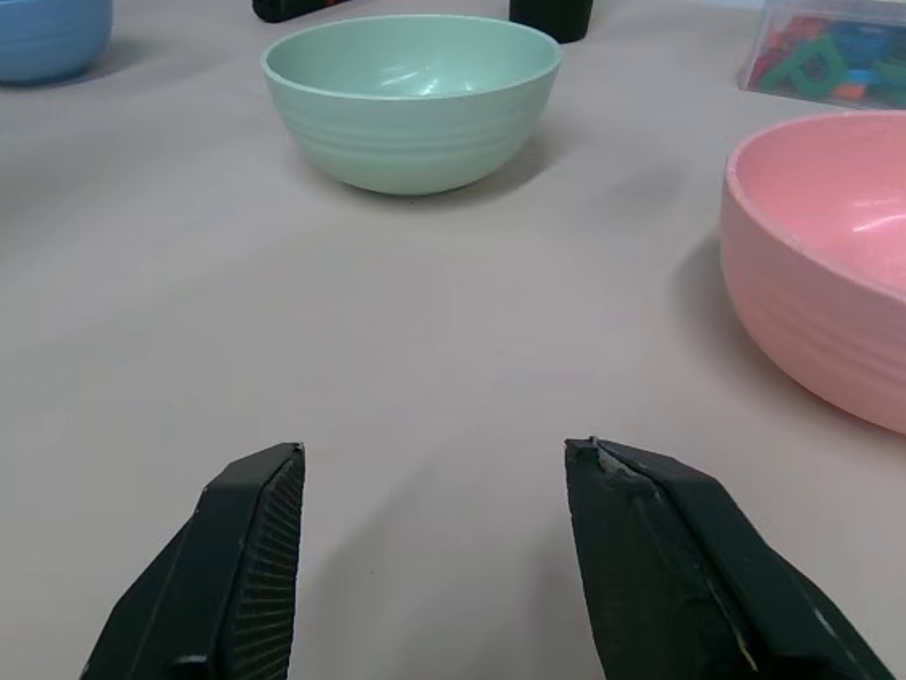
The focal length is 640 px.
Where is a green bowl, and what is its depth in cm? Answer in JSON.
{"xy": [369, 100], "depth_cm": 23.3}
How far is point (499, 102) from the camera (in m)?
0.241
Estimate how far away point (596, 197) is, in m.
0.293
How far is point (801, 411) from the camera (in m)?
0.194
